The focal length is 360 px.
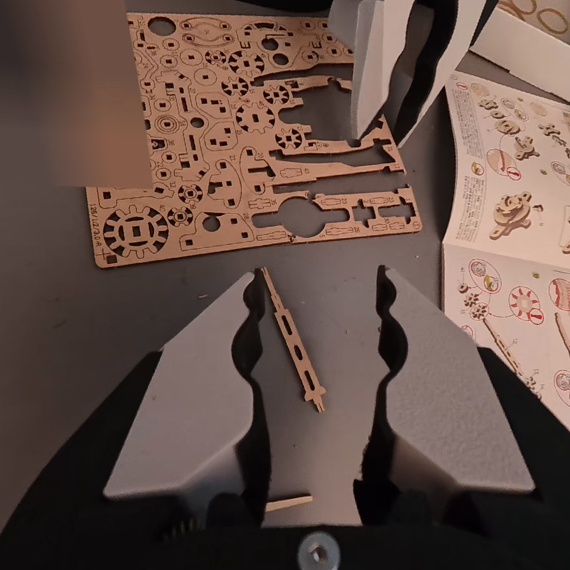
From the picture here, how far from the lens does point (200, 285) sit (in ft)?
0.64

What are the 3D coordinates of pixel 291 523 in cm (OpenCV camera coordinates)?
(0.4, 11.1, 16.2)

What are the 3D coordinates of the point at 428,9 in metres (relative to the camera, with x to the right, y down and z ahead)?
(0.115, -0.217, 0.288)

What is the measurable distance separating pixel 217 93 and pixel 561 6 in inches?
12.94

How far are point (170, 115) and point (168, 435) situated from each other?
0.20m

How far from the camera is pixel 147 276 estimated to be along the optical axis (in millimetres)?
193

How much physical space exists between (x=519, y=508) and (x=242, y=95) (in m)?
0.25

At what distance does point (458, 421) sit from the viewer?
0.226 ft

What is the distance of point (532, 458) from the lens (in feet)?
0.20

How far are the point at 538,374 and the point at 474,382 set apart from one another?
16.5cm

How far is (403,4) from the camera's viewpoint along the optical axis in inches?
6.99

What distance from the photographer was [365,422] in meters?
0.18

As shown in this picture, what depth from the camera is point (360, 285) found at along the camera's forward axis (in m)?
0.20

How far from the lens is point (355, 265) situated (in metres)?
0.21

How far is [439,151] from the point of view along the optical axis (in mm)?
244

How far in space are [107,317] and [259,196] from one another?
0.10 meters

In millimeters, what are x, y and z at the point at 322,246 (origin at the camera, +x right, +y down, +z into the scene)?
(23, -21, 211)

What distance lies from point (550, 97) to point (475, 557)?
0.35 meters
